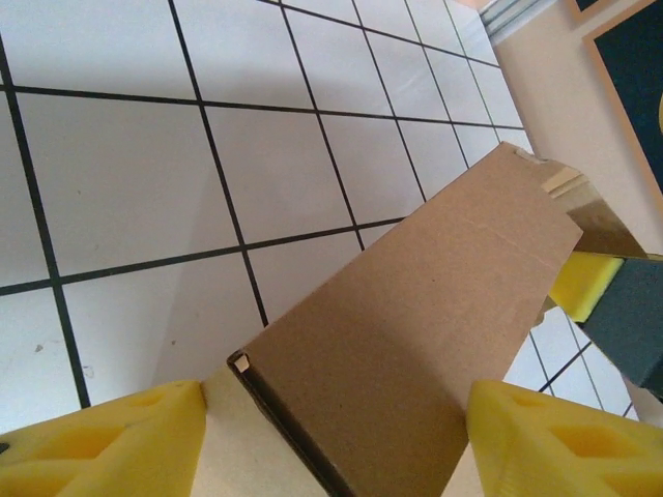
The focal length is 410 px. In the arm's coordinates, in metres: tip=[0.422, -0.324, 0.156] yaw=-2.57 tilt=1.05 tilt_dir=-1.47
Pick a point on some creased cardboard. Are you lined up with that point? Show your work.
Creased cardboard: pixel (367, 370)
Spot straight below the gripper: (335, 399)
Offset right in the picture ≈ 0.003 m
Offset up in the picture ≈ 0.006 m
Picture right, in the arm's axes = (cos(yaw), sin(yaw)) = (cos(-2.57), sin(-2.57)) = (-0.841, -0.541)
Picture up, in the arm's axes = (-sin(yaw), cos(yaw)) = (0.541, -0.841)
Move = offset right × picture right + offset up × picture up = 0.003 × (-0.841, -0.541) + 0.006 × (0.541, -0.841) = (0.001, -0.007) m
Goal = tip + move = (0.422, -0.324) + (0.001, -0.007) = (0.423, -0.331) m
Length of the move = √(0.001² + (-0.007)²) = 0.007 m
Lined up (within 0.02 m)? 0.007 < 0.02, so yes
